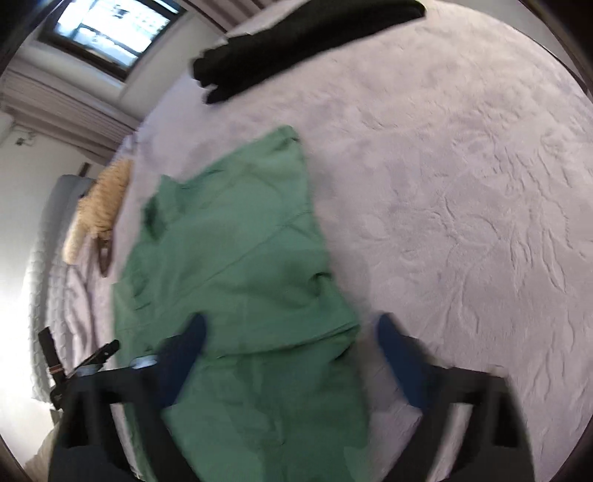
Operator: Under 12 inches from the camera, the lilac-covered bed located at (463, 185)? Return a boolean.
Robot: true
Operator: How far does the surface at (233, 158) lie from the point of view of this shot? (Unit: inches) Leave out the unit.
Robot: 10.2
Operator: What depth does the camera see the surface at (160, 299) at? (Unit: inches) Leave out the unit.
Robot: 11.4
